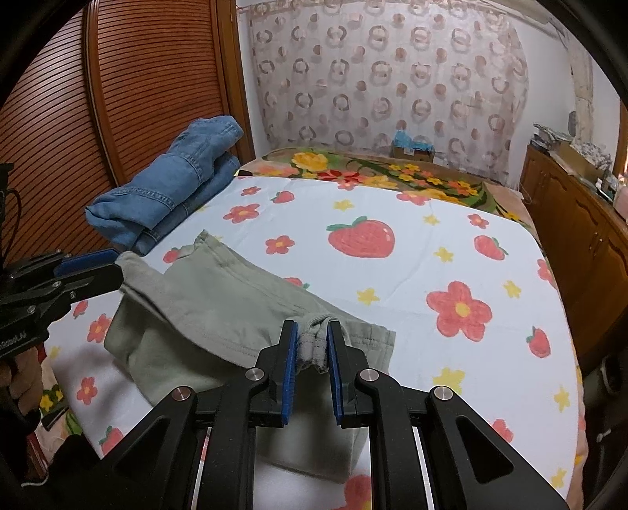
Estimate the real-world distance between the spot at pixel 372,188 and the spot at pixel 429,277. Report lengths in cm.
approx 19.6 cm
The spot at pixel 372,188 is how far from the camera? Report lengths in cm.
Looks like 36.9 cm.
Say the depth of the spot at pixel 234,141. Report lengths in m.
The spot at pixel 234,141 sits about 0.396 m away.
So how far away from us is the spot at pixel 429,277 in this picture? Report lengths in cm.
It's roughly 23.0 cm from the lens.
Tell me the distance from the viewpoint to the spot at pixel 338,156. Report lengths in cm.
I'd say 122.0 cm.
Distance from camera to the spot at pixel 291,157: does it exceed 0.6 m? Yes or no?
yes
